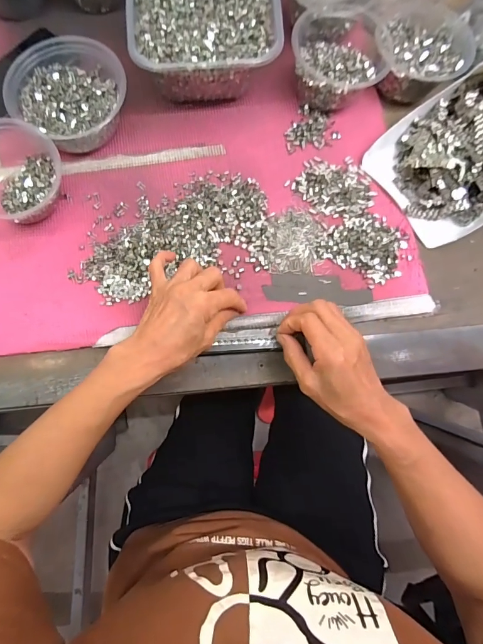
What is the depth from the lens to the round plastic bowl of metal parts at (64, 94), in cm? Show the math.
Edges: (2, 93), (126, 93)
Actual size across the view ≈ 15.0 cm
Size in pixels = 126 − 2 = 124 px
Focal length ≈ 360 px
Depth = focal length × actual size / size in pixels = 360 × 15.0 / 124 = 43.5 cm
